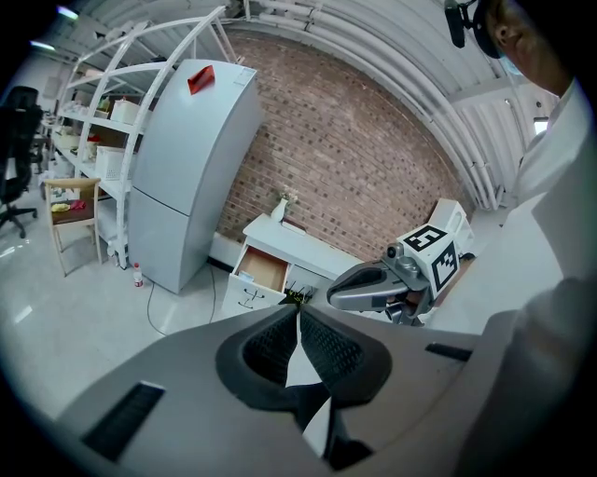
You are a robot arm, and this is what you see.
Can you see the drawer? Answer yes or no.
yes
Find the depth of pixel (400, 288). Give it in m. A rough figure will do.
About 0.15 meters.
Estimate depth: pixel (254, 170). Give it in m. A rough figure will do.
The depth is 1.31 meters.
